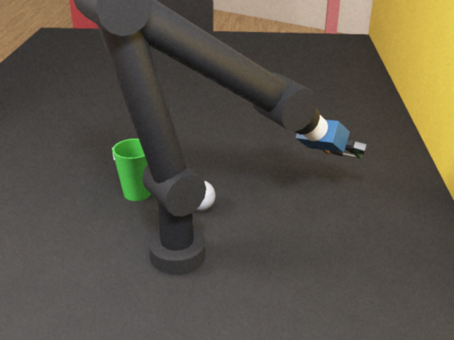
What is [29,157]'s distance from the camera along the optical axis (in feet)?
3.773

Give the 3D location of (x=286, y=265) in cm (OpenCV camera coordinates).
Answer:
(9.2, 14.9, 86.6)

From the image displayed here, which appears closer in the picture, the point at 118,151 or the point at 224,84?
the point at 224,84

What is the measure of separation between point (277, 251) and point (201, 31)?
382 millimetres

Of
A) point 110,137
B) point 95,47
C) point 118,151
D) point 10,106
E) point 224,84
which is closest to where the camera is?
point 224,84

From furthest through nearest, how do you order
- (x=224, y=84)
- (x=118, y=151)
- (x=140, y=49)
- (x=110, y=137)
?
(x=110, y=137) > (x=118, y=151) > (x=224, y=84) > (x=140, y=49)

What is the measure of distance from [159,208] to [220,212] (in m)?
0.195

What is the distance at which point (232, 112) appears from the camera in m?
1.339

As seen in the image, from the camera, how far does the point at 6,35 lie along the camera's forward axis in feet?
12.786

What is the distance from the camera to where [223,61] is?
715 millimetres

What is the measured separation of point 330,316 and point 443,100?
0.547 m

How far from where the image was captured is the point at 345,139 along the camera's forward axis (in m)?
0.923

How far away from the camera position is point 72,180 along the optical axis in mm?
1073

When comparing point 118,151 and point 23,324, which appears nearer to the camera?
point 23,324

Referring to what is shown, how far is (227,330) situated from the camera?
0.752m

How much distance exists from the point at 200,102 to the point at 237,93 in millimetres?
628

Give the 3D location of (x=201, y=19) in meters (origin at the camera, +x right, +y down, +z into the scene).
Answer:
(-0.112, -0.669, 2.464)

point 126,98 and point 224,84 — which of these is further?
point 224,84

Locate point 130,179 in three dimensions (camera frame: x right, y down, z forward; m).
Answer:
(-0.171, 0.017, 0.985)

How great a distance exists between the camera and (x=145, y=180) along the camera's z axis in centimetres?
80.9

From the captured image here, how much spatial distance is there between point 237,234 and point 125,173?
22.6 cm

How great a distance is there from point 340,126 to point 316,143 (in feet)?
0.159

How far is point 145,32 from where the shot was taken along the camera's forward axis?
2.128 feet
